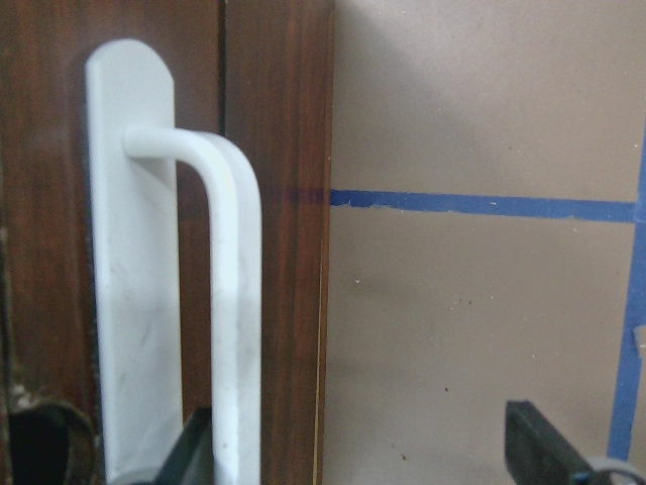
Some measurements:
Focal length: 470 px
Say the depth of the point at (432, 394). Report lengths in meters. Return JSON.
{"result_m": 0.267}
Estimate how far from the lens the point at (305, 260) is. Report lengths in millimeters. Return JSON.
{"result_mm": 242}
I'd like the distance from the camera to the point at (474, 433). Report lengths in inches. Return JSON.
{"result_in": 10.3}
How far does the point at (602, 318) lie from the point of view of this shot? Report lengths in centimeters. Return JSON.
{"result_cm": 23.2}
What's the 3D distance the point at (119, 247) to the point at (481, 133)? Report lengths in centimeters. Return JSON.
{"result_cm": 18.9}
